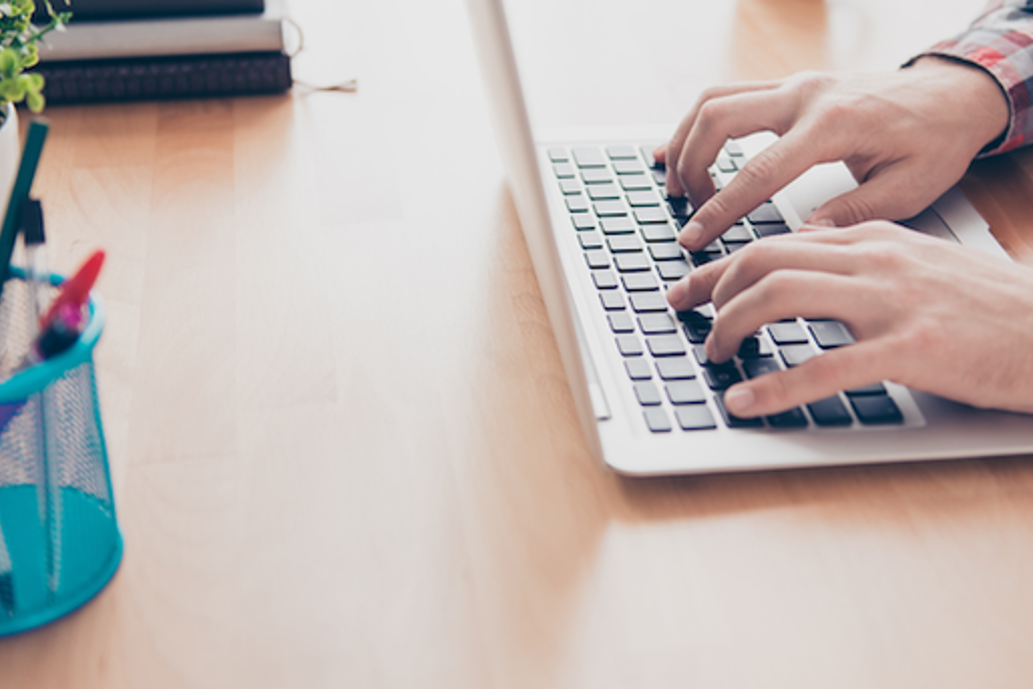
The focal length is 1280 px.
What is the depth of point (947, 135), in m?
0.84
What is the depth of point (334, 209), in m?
0.81
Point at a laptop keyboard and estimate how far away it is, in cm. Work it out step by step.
Position in the image: (672, 336)
Edge pixels: (551, 151), (804, 424)
Size in the image = sqrt((804 - 551)^2 + (424 - 151)^2) = 372 px
Actual size ≈ 21.0 cm
Depth = focal length * actual size / size in the image = 1280 * 21.0 / 372 = 72.3 cm
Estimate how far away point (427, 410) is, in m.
0.66
